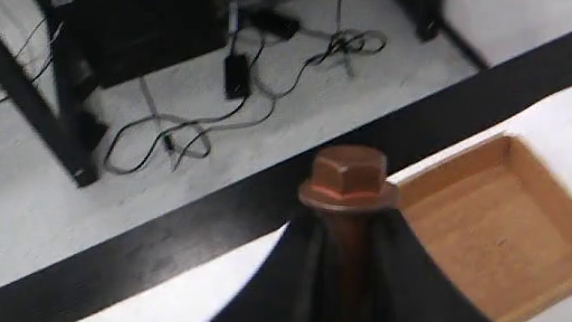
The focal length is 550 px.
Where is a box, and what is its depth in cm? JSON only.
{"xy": [489, 214], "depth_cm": 58.4}
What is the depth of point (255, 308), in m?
0.078
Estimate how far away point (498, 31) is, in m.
1.278
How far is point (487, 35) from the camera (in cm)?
132.3
